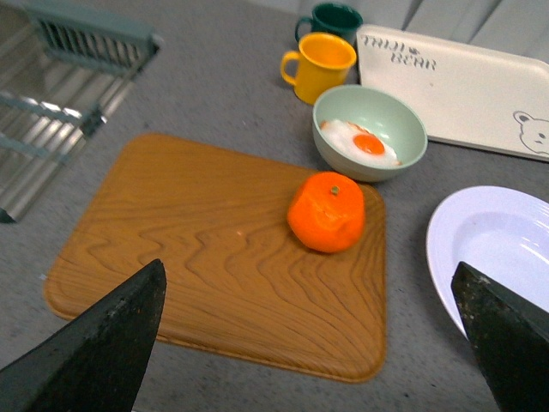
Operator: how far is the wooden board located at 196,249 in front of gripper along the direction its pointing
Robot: 18.2 centimeters.
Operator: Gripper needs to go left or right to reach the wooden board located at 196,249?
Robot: Left.
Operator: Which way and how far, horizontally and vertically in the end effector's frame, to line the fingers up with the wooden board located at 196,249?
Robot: Left 8.2 centimeters, down 12.5 centimeters.
